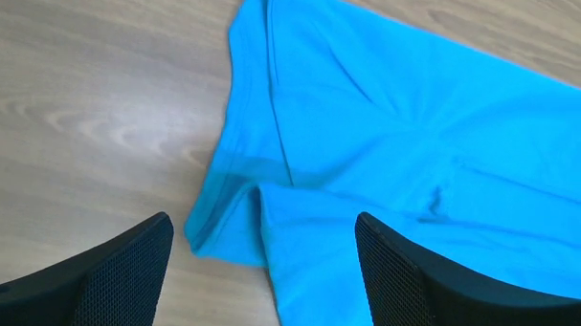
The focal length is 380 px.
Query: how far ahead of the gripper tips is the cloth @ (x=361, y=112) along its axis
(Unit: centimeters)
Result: The approach depth from the fingertips to the cloth @ (x=361, y=112) is about 15.6 cm.
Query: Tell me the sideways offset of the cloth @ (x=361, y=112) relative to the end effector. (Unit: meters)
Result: Seen from the wrist camera, the cloth @ (x=361, y=112) is offset from the fingertips by 0.076 m to the right.
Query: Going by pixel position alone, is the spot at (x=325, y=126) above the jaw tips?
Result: Yes.
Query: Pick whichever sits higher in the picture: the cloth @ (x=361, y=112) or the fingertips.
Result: The cloth @ (x=361, y=112) is higher in the picture.
